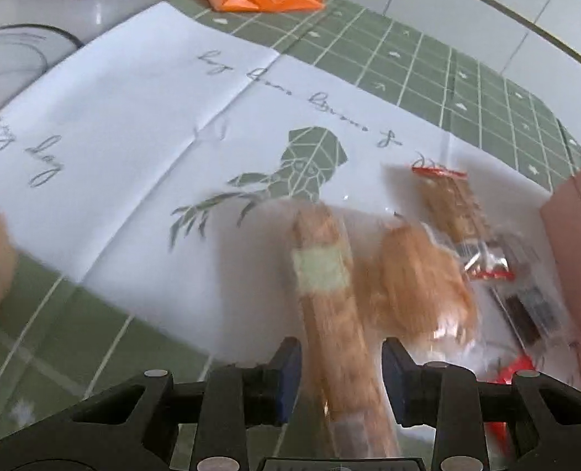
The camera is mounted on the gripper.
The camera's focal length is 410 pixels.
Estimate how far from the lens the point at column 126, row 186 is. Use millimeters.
251

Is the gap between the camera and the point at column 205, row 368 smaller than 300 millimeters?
yes

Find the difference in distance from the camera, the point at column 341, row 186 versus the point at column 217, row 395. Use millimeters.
214

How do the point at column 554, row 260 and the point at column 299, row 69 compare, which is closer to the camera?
point at column 554, row 260

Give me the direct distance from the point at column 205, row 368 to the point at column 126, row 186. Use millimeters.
127

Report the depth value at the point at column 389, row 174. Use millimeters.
321

